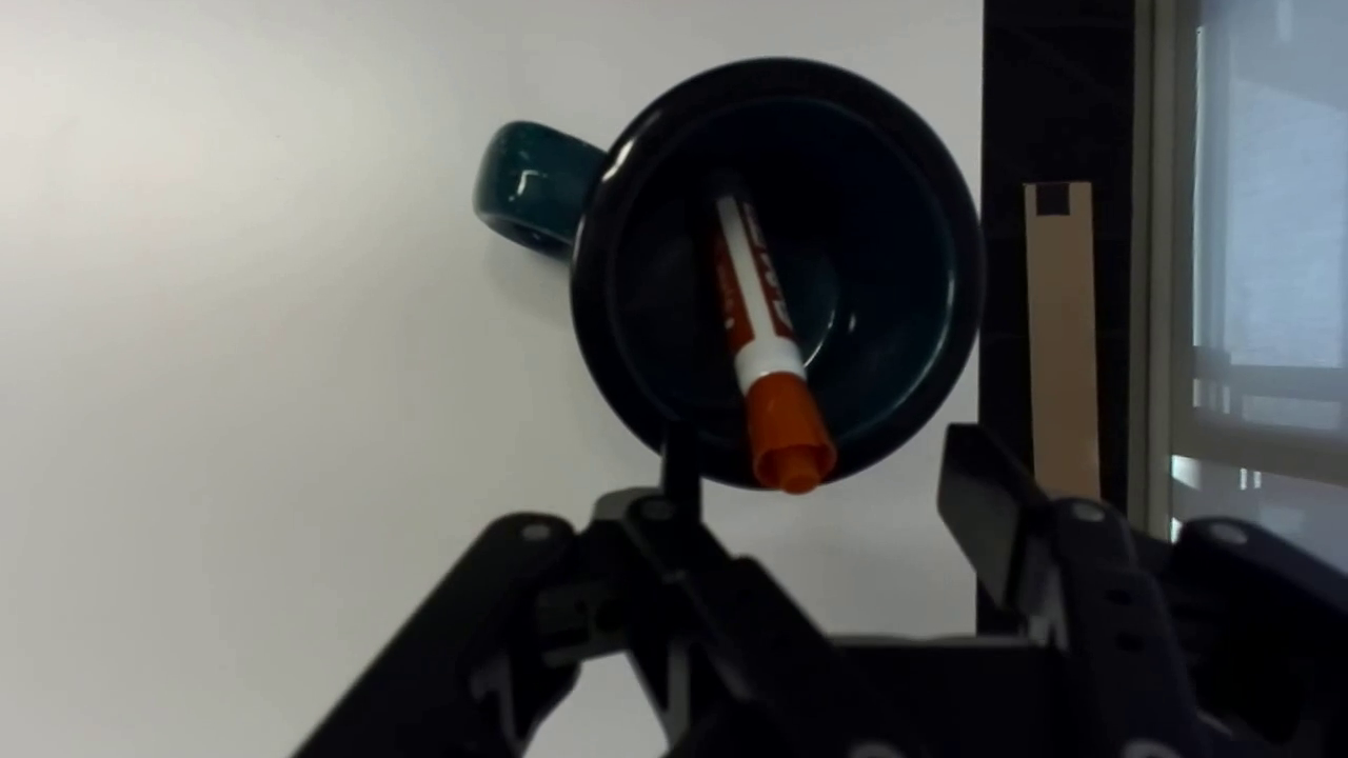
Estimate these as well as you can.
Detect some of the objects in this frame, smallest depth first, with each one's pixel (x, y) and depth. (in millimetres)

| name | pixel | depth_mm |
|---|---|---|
| orange marker | [793, 451] | 177 |
| dark teal mug | [869, 224] | 233 |
| beige strip | [1058, 219] | 1035 |

